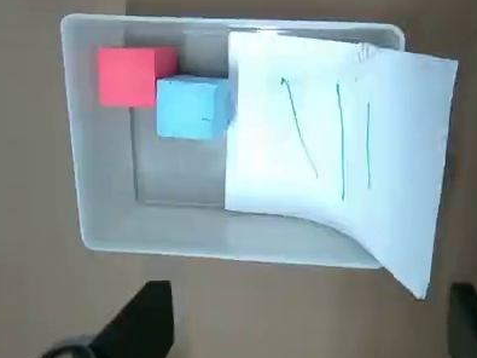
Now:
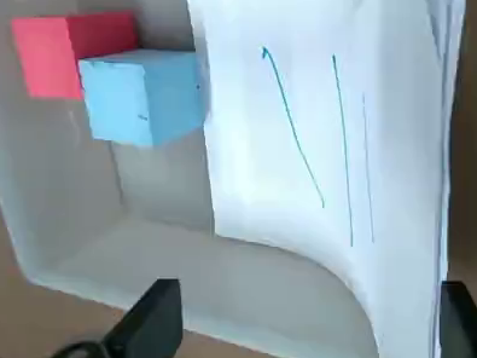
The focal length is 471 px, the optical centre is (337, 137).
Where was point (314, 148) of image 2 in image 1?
[311, 143]
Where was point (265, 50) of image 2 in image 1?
[283, 79]
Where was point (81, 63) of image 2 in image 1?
[159, 81]
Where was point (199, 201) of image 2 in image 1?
[213, 186]
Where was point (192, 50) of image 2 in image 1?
[226, 77]
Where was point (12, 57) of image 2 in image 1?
[92, 74]
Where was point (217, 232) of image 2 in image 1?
[226, 207]
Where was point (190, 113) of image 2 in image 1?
[224, 119]
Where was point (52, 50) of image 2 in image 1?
[134, 71]
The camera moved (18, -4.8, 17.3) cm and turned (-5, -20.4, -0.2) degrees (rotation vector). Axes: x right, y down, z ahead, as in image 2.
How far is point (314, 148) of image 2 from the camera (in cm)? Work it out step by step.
Same point in image 1: (311, 143)
Lens distortion: small
Without the rotation = (311, 143) rotated by (5, 20.4, 0.2) degrees = (483, 101)
Disparity in x = 483 - 314 = 169 px
Pixels from centre = 483 - 337 = 146 px
Depth = (focal length * move right - pixels from centre * move ahead) / disparity = (471 * 18 - 146 * 17.3) / 169 = (8478 - 2525.8) / 169 = 5952.2 / 169 = 35.2 cm
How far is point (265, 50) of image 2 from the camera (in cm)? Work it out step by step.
Same point in image 1: (283, 79)
Lens distortion: small
Without the rotation = (283, 79) rotated by (5, 20.4, 0.2) degrees = (454, 35)
Disparity in x = 454 - 265 = 189 px
Pixels from centre = 454 - 337 = 117 px
Depth = (focal length * move right - pixels from centre * move ahead) / disparity = (471 * 18 - 117 * 17.3) / 189 = (8478 - 2024.1) / 189 = 6453.9 / 189 = 34.1 cm
